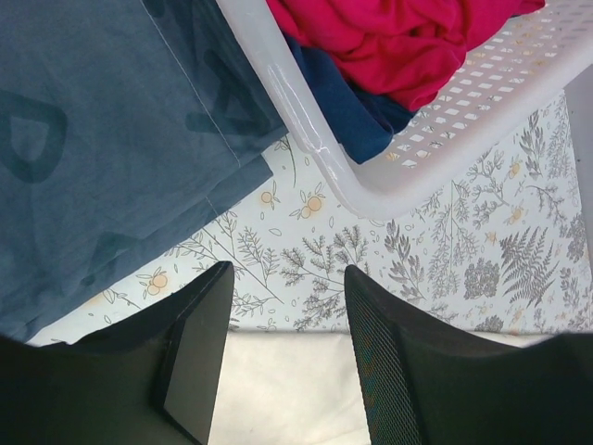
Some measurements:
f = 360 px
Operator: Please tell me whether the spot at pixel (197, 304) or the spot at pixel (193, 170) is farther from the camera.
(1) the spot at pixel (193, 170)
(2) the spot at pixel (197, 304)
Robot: (1) the spot at pixel (193, 170)
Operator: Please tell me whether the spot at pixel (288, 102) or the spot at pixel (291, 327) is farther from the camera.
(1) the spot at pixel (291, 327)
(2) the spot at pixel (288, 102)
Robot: (1) the spot at pixel (291, 327)
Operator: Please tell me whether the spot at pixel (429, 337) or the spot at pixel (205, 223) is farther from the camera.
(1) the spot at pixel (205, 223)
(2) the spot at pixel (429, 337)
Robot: (1) the spot at pixel (205, 223)
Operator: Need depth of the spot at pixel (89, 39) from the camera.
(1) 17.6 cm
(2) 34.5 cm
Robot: (1) 17.6 cm
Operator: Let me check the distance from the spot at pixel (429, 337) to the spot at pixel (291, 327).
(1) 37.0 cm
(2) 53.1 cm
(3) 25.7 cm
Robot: (3) 25.7 cm
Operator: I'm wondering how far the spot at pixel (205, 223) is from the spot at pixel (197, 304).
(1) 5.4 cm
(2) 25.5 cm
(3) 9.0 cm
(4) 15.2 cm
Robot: (4) 15.2 cm
